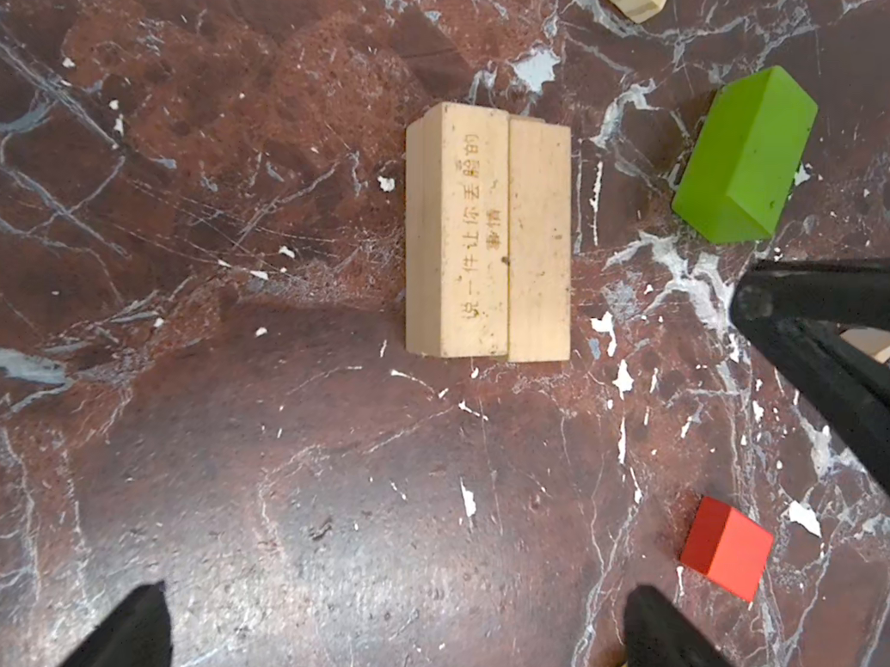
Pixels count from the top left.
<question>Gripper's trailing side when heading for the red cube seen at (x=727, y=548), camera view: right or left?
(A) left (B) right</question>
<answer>A</answer>
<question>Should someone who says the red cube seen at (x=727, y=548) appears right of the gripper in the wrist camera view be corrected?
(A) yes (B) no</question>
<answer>B</answer>
